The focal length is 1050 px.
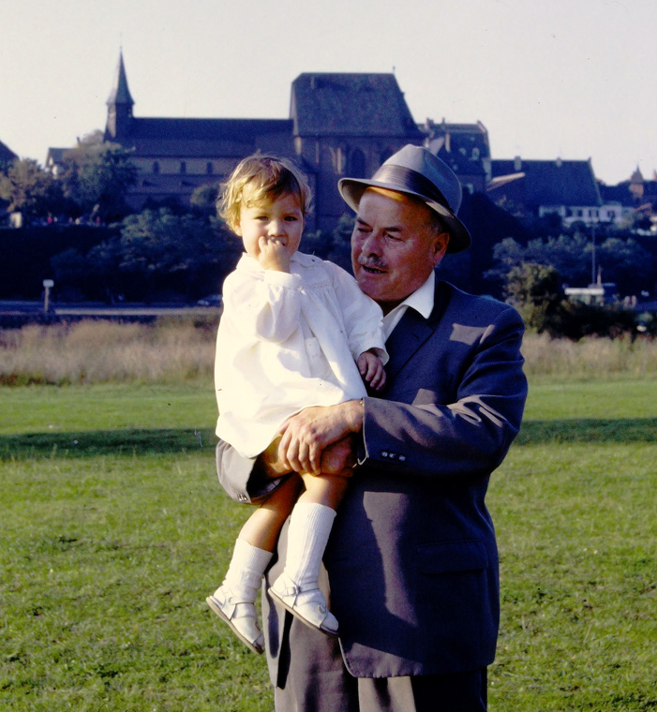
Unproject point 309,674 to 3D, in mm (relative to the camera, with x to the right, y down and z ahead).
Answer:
(-46, 773, 2532)

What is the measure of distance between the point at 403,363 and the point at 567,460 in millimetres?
9273

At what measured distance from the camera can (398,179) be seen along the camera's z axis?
8.54 ft

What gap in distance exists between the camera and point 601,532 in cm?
816

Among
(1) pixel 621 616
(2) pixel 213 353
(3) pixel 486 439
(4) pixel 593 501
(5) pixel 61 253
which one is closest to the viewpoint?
(3) pixel 486 439

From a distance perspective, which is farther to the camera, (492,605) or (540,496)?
(540,496)

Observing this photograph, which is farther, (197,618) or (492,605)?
(197,618)

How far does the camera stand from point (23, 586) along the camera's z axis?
681 cm

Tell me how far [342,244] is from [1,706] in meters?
62.3

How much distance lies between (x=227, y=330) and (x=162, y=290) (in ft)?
208

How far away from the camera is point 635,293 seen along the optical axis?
74267 millimetres

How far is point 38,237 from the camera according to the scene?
219 feet

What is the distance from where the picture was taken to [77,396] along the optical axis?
18.9 meters

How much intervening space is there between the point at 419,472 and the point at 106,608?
4.42m

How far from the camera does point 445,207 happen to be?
2.60 m

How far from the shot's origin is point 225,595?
2.71 metres

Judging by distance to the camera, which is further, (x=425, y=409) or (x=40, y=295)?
(x=40, y=295)

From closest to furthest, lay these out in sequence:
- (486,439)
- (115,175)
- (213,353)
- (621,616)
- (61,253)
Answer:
(486,439) → (621,616) → (213,353) → (61,253) → (115,175)

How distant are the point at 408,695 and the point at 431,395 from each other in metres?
0.70

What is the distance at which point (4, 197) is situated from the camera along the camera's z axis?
7539 cm

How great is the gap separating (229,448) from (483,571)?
0.72 meters

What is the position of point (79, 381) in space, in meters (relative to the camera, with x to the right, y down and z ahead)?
(-5.13, 0.53, 21.64)

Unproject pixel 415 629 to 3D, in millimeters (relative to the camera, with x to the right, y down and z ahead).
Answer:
(202, 633, 2414)
